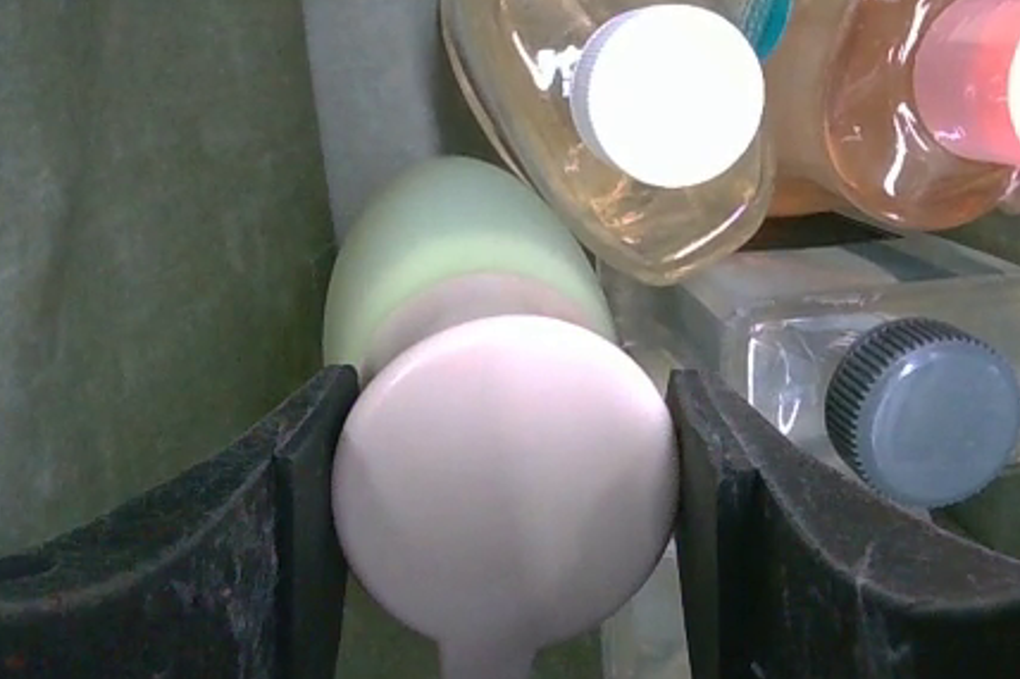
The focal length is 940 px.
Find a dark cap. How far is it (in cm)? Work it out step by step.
Location: (916, 391)
Edge pixels: (835, 369), (1014, 459)
Size in pixels = sqrt((1014 - 835)^2 + (459 - 369)^2) = 200 px
Actual size ≈ 3.8 cm
Depth = focal length * actual size / size in pixels = 940 * 3.8 / 200 = 17.9 cm
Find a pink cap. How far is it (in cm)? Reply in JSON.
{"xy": [980, 77], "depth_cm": 15.0}
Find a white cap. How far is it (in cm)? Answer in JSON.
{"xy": [606, 117], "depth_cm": 15.5}
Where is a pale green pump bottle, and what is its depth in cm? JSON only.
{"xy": [420, 256], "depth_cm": 16.6}
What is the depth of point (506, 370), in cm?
12.2
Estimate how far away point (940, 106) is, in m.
0.162
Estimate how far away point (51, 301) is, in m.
0.150
